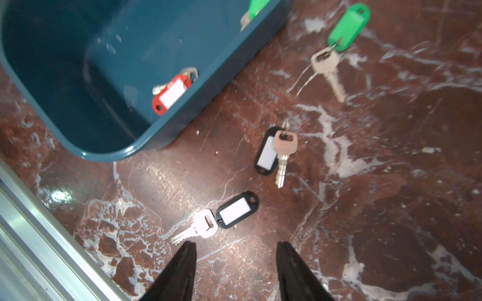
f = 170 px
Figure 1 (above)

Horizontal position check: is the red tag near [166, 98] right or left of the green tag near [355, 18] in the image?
left
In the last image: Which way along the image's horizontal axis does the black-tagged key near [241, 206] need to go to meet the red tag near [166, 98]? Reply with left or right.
left
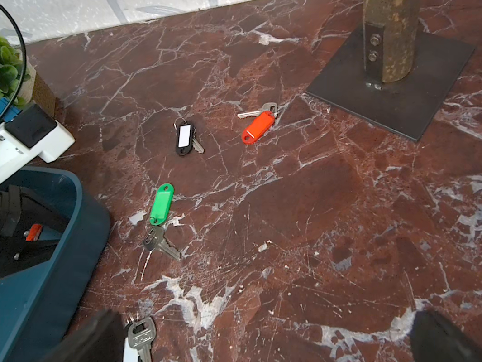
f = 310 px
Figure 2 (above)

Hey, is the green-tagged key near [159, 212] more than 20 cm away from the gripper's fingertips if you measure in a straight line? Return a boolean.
True
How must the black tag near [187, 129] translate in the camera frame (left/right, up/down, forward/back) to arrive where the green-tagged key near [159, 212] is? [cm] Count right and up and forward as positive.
(-1.7, -9.1, -5.3)
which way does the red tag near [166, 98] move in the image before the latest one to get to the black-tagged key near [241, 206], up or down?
down
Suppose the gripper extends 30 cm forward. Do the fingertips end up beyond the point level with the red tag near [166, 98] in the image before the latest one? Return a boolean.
True
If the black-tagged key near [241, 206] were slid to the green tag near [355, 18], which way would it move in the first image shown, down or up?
up
